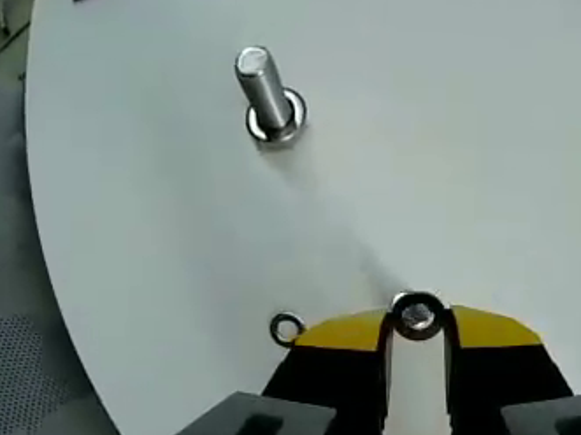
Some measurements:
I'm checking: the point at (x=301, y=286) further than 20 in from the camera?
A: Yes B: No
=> B
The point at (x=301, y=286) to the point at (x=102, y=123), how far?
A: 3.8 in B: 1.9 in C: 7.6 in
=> C
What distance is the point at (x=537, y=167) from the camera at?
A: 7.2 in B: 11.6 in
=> A
